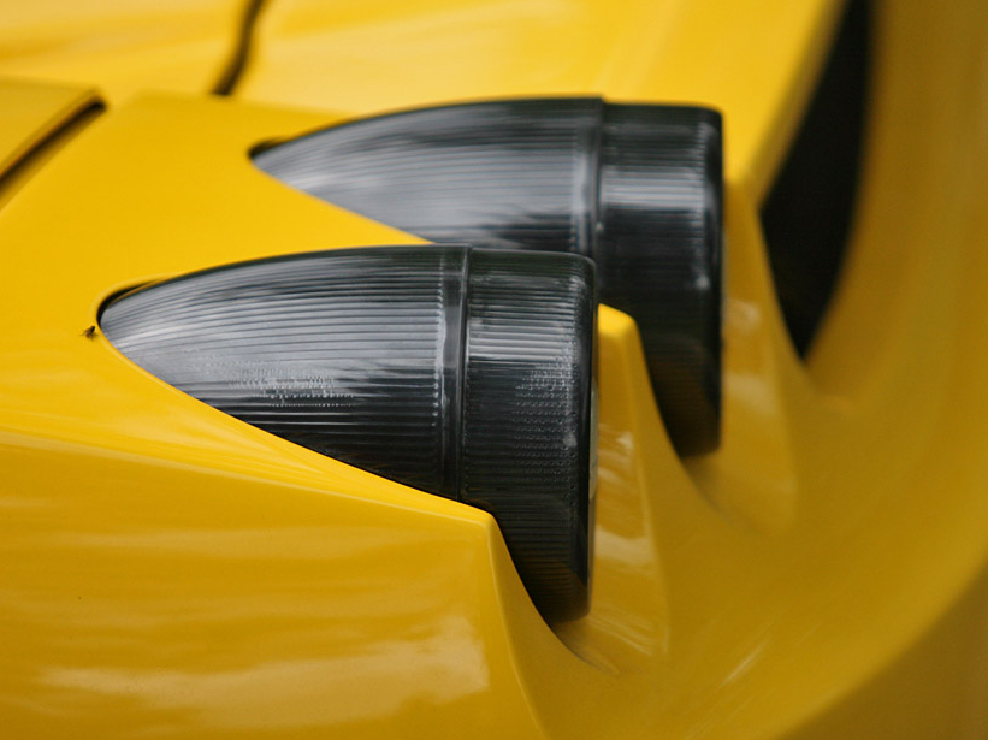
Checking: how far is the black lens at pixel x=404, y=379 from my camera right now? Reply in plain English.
The distance between the lens and the black lens at pixel x=404, y=379 is 0.640 metres.

